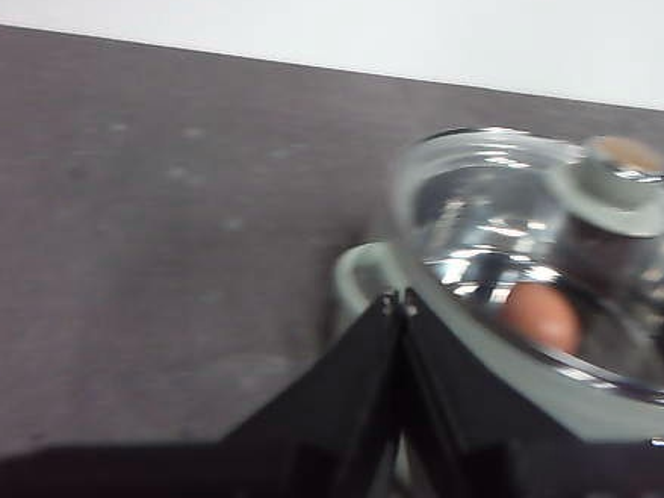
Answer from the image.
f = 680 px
Scanning this image right to left, as in Arabic, would you reach the lid at (601, 232) before or after the centre? Before.
If you swept your eyes down from the top edge of the picture, which of the lid at (601, 232) or the brown egg at (536, 311) would you come to first? The lid.
